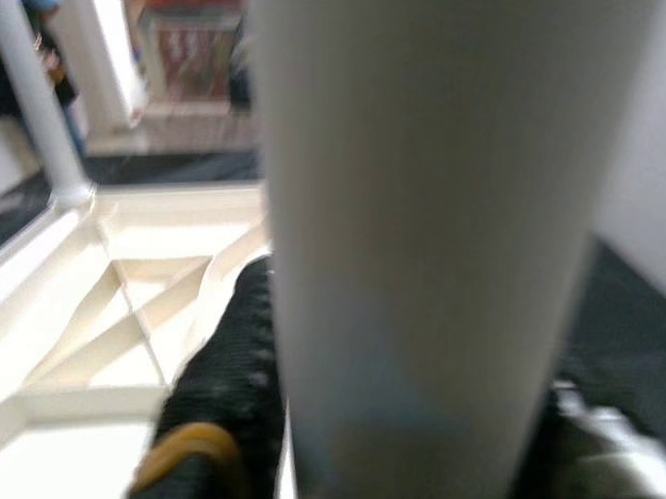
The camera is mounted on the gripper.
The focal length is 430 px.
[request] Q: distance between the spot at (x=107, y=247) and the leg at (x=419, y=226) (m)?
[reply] Around 0.49 m.
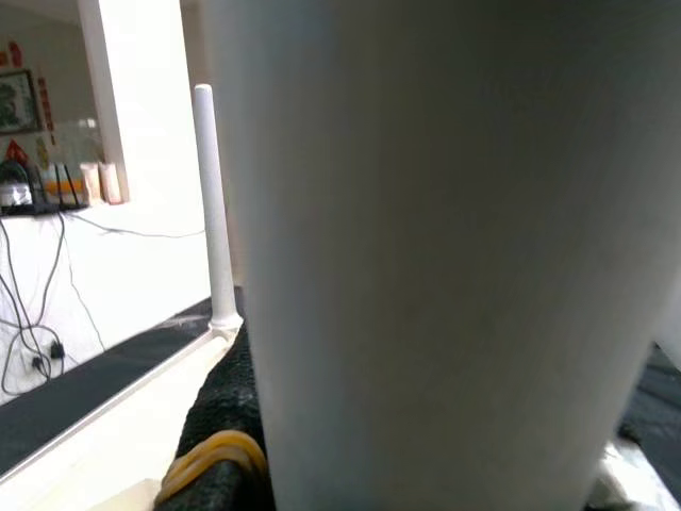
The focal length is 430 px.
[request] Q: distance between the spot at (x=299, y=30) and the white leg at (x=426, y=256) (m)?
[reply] Around 0.03 m.
